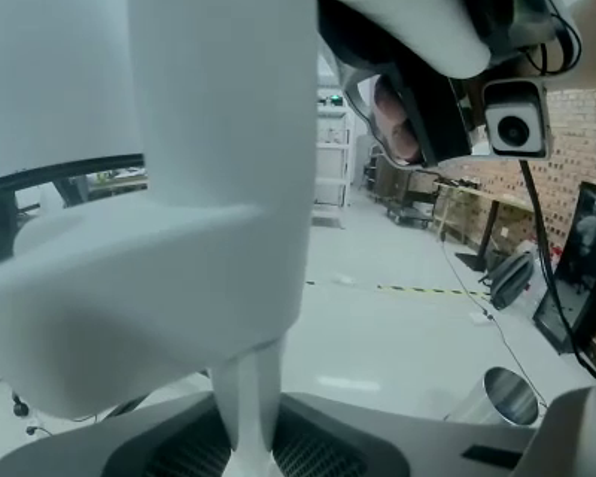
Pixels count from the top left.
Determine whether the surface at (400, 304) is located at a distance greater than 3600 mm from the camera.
No
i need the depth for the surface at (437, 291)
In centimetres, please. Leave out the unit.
166.4
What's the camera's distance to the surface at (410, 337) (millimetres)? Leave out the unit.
1158
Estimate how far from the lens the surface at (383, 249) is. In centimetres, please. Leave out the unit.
239.1
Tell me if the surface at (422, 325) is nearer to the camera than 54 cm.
No
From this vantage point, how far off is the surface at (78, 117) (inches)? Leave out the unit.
7.6
